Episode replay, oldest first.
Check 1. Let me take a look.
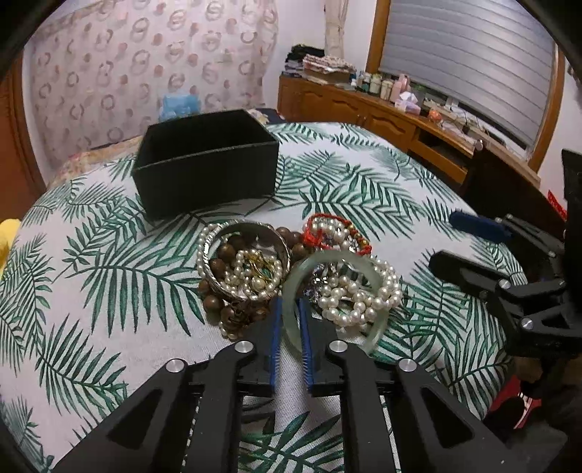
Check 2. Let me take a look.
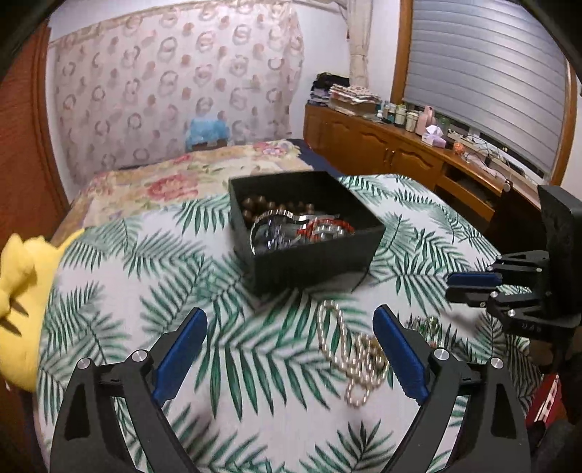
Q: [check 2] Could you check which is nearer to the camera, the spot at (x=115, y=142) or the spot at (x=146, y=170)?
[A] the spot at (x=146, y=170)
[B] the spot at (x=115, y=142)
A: [A] the spot at (x=146, y=170)
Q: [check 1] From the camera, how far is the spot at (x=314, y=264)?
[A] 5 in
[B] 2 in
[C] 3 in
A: [A] 5 in
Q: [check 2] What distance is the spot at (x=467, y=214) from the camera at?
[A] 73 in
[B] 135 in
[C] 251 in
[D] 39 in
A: [D] 39 in
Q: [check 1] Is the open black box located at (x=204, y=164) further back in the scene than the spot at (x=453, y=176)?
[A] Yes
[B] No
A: [B] No
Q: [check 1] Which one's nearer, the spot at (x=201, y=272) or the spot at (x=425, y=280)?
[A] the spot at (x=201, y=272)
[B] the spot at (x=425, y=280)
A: [A] the spot at (x=201, y=272)
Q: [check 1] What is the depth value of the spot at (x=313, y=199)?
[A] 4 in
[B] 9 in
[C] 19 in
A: [B] 9 in
